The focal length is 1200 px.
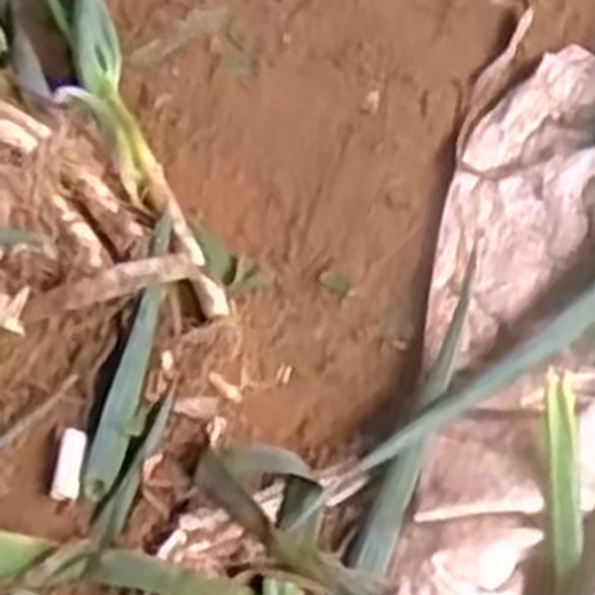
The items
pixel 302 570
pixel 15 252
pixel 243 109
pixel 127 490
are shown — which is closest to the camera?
pixel 302 570

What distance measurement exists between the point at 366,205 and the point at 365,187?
1.09 inches

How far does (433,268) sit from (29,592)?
0.441 metres

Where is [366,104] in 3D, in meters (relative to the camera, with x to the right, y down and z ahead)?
(0.075, -0.207, 1.290)

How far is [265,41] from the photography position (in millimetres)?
1370

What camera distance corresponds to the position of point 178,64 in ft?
4.387

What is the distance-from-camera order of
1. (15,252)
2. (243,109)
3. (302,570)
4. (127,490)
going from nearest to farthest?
(302,570) → (127,490) → (15,252) → (243,109)

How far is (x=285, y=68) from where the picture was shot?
1.341m

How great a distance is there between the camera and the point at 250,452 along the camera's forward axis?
904 mm

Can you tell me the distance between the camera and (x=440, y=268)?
3.509 feet

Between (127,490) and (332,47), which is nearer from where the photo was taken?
(127,490)

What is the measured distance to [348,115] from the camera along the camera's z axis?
127.5 centimetres

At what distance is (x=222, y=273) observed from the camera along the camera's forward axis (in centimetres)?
108.1

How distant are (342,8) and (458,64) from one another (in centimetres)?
16.4

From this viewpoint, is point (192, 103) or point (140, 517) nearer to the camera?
point (140, 517)

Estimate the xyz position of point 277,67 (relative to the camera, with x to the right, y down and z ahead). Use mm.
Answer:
(-20, -256, 1345)

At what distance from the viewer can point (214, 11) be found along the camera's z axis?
4.566 ft

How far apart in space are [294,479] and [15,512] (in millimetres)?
227

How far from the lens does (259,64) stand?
1.347m

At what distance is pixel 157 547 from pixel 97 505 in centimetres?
7.6

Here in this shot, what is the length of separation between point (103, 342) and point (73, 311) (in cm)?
3.7

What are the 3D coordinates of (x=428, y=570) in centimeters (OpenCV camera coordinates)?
(8.9, 18.6, 80.8)

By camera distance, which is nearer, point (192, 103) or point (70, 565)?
point (70, 565)
